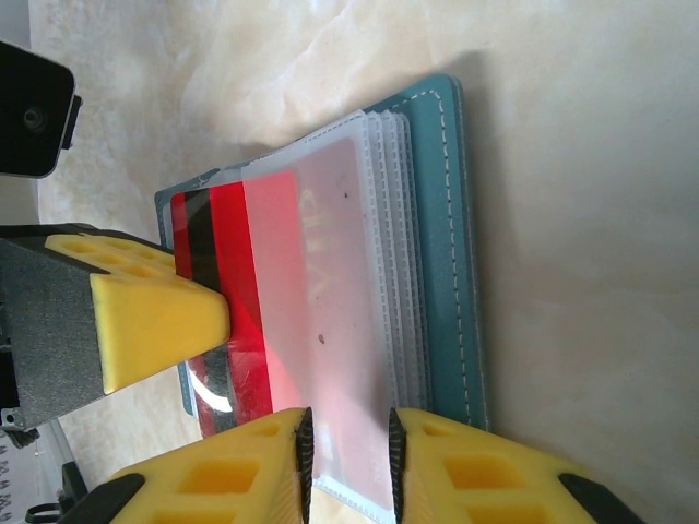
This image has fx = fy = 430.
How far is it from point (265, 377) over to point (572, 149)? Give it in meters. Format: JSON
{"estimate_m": 0.100}
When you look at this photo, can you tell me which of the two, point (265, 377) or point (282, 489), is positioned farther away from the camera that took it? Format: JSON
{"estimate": "point (265, 377)"}
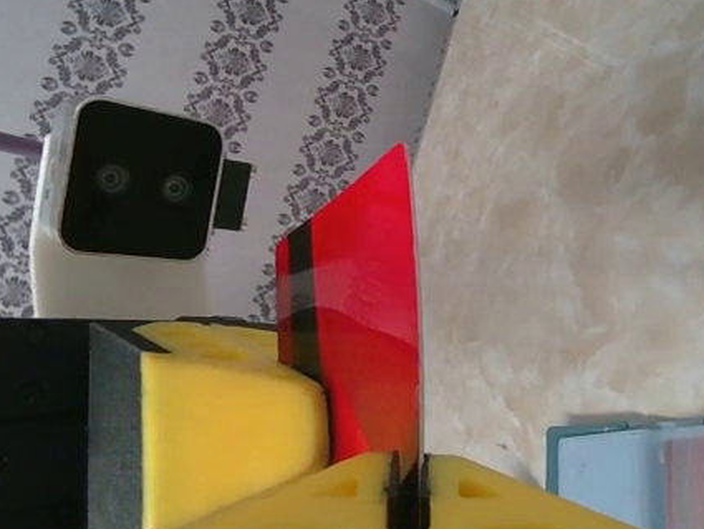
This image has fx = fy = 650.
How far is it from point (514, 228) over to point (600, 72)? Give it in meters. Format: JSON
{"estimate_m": 0.125}
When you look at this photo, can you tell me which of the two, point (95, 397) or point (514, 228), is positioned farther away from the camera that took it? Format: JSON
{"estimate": "point (514, 228)"}
